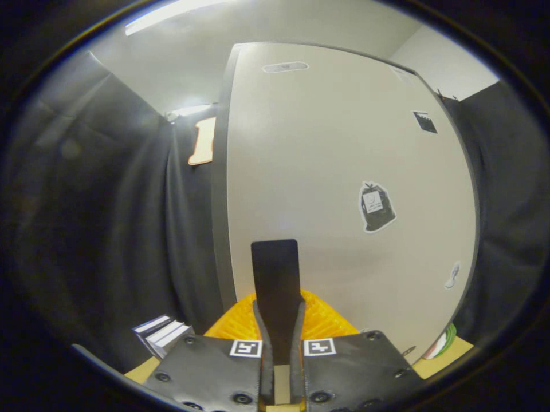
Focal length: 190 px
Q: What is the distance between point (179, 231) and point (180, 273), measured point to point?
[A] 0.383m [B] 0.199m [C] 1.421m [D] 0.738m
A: B
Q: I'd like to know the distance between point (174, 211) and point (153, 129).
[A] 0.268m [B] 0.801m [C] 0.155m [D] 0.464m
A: D
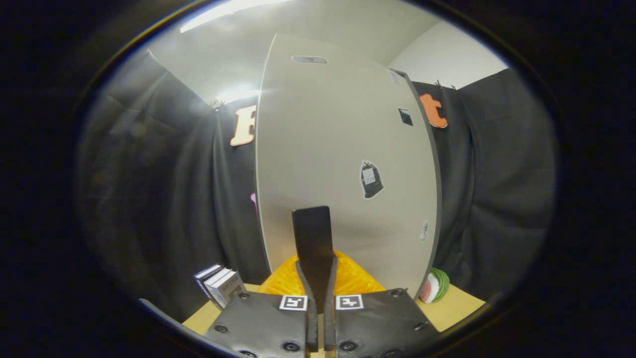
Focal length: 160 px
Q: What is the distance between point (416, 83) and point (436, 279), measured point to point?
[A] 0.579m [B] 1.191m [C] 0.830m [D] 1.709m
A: B
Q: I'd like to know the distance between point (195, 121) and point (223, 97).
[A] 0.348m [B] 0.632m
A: A
